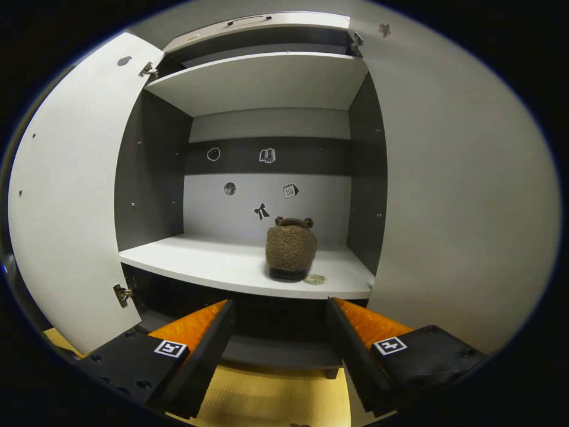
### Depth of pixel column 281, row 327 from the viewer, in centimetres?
The depth is 35.6cm.

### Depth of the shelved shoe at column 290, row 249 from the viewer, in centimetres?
The depth is 24.8cm.

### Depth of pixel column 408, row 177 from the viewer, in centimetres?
The depth is 16.9cm.

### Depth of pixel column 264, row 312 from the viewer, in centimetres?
The depth is 41.8cm.

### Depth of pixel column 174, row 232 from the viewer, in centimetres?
The depth is 48.7cm.

